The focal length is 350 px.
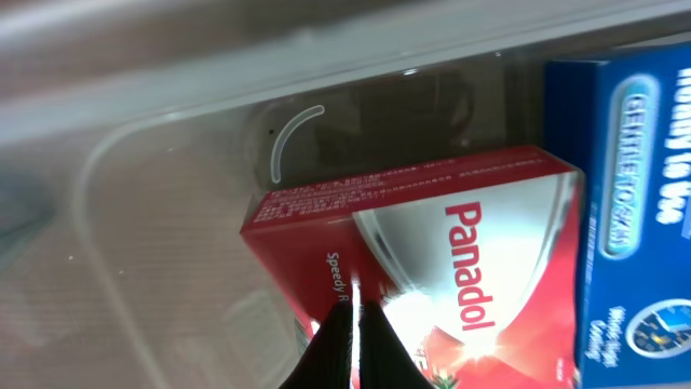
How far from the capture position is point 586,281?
0.301ft

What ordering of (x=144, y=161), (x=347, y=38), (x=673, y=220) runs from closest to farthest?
(x=673, y=220)
(x=347, y=38)
(x=144, y=161)

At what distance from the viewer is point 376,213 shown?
8.7cm

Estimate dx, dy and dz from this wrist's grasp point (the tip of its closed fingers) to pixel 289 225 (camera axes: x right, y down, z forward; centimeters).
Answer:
(-1.4, -2.6, -0.5)

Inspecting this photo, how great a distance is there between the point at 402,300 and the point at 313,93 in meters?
0.068

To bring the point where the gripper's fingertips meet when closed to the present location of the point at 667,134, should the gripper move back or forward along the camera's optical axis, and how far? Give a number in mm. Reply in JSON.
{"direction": "back", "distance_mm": 19}

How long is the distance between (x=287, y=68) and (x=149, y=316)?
122mm

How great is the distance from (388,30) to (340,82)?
0.067 feet

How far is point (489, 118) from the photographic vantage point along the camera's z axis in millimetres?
110

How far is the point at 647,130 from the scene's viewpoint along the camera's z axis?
7.6cm

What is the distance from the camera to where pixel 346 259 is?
9.2 cm

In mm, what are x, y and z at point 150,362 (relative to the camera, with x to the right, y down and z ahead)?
(-93, 79, 163)

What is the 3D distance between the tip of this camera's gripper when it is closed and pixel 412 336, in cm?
2.1

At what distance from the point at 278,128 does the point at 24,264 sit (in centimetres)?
12.9

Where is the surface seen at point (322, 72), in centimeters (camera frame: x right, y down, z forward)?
(-0.8, -3.8, 10.9)

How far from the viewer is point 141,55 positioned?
112mm

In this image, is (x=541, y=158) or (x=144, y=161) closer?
(x=541, y=158)

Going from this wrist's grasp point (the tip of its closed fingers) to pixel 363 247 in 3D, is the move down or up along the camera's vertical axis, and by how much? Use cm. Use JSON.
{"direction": "up", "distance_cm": 2.0}

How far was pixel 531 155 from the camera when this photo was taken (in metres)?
0.097

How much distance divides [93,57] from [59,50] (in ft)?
0.036

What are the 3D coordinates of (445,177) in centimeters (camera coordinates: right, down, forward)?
(2.6, -0.5, 9.5)

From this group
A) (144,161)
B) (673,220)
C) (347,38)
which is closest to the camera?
(673,220)

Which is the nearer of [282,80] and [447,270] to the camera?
[447,270]

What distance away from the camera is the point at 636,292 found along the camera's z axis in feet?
0.300

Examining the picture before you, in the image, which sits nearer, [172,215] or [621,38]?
[621,38]

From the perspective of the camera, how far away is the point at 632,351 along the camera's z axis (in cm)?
9.9

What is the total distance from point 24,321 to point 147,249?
8.0 centimetres
